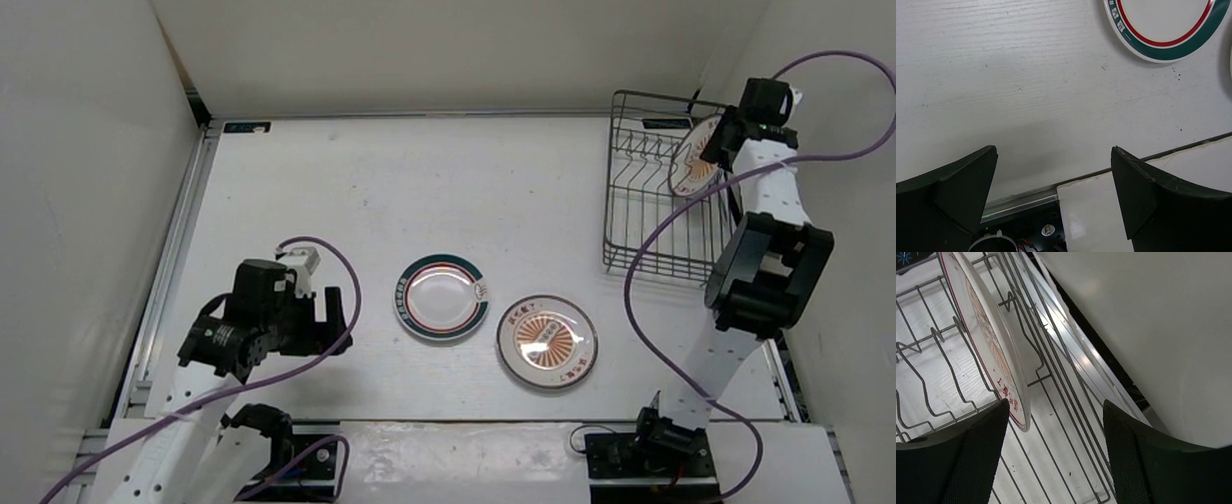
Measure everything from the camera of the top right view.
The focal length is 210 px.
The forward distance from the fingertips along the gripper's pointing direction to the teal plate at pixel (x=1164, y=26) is 7.1in.
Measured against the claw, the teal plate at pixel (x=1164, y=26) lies right.
